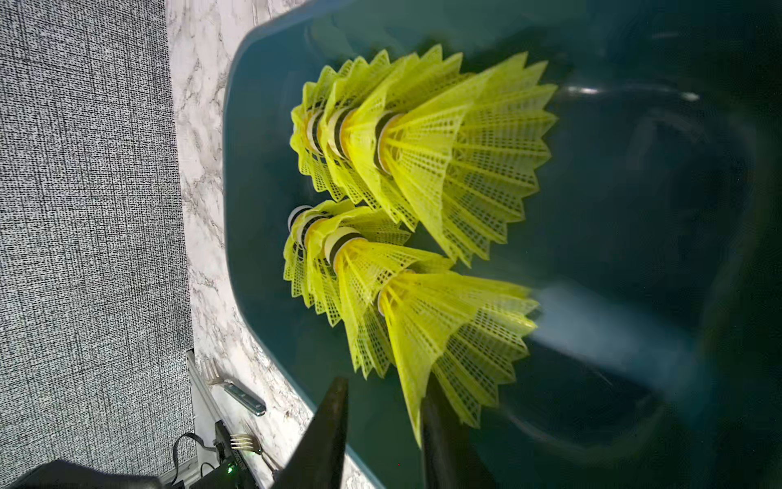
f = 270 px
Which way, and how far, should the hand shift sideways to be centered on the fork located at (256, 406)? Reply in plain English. The lateral move that lines the hand up with the fork located at (256, 406) is 16.5 cm to the left.
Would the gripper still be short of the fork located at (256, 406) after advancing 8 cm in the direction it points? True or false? True
